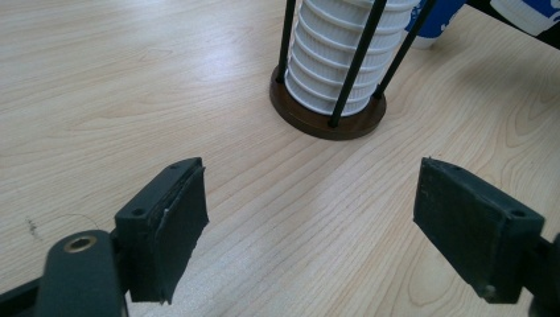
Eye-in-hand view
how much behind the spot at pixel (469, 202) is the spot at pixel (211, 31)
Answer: Roughly 9.2 inches
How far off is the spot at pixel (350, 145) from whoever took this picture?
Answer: Roughly 9.3 inches
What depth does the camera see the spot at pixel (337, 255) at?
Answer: Roughly 7.0 inches
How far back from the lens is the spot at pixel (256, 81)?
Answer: Roughly 10.6 inches
